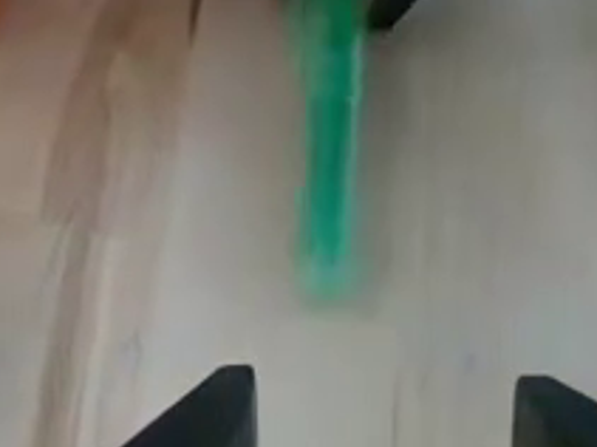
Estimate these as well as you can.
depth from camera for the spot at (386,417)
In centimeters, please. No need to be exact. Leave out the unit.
16
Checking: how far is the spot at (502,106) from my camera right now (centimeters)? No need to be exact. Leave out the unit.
20
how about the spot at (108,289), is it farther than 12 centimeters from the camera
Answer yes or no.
yes
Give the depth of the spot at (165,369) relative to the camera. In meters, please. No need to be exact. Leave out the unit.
0.15
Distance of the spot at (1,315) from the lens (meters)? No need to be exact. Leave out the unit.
0.15
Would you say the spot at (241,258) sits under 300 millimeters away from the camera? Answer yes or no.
yes
